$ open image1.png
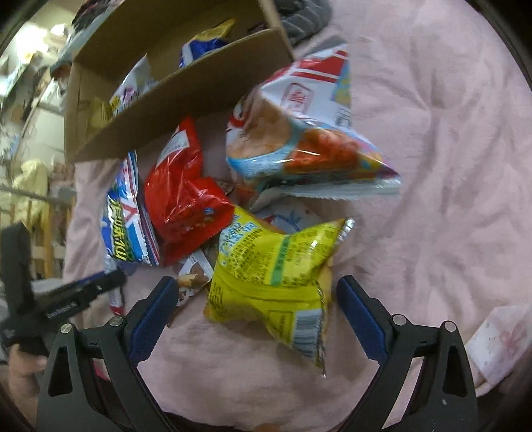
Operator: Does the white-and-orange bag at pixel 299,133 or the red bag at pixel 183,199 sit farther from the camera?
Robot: red bag
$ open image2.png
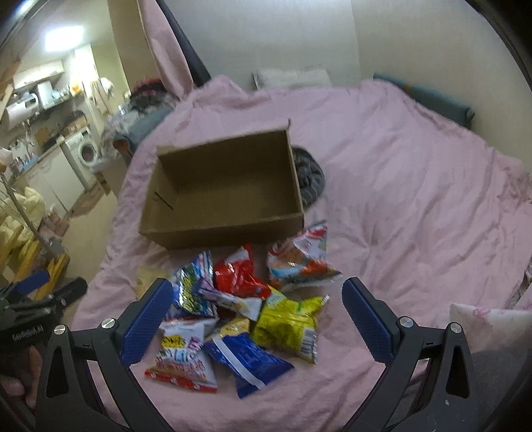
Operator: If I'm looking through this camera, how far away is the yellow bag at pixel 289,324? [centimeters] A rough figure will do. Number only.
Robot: 21
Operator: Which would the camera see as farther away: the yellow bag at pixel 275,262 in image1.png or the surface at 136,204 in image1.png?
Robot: surface at 136,204 in image1.png
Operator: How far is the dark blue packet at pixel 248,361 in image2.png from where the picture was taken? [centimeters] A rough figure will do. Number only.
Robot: 19
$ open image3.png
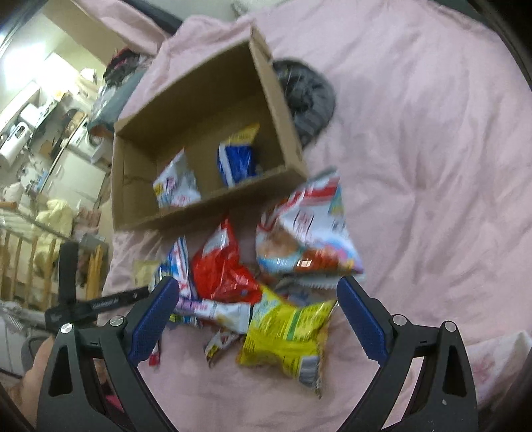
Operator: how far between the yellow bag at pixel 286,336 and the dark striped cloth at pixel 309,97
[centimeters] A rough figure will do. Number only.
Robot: 29
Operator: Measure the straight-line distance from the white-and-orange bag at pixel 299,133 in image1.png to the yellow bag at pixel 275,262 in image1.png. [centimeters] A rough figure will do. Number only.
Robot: 6
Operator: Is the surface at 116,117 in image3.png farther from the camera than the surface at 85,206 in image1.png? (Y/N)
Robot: Y.
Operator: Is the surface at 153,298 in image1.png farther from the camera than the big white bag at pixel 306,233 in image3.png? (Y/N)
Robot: N.
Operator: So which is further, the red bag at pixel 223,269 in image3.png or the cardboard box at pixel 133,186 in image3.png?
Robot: cardboard box
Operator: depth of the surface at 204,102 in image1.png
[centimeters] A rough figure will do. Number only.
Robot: 15
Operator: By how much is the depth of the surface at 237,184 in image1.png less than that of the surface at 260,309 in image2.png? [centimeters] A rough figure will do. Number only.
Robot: 12
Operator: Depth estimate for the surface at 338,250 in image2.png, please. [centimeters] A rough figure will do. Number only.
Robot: 33
